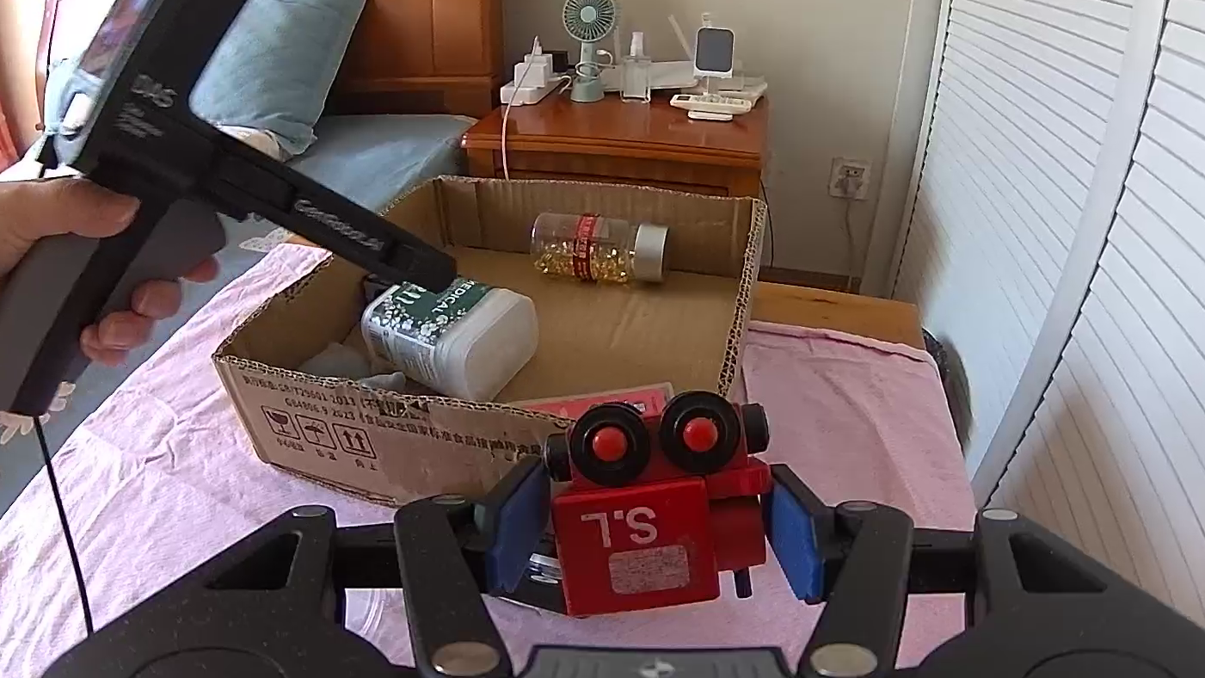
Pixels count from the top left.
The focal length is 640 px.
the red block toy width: 4.3 centimetres
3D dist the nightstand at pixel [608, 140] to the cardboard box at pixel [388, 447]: 76.0 centimetres
